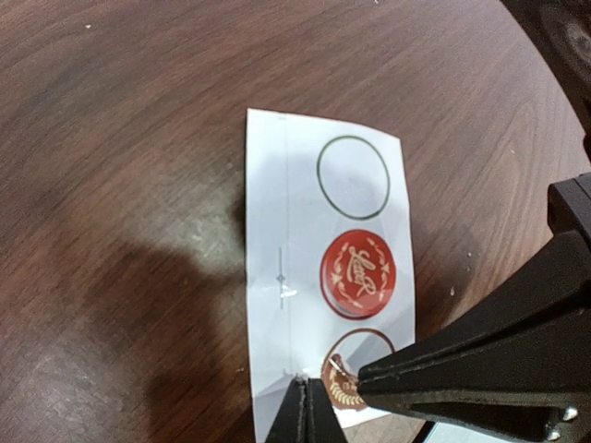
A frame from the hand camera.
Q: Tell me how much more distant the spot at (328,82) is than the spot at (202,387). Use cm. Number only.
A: 3.5
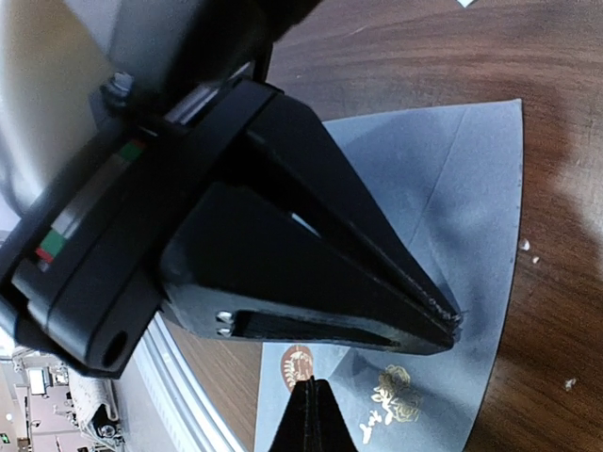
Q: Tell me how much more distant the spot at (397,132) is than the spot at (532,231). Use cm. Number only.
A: 3.6
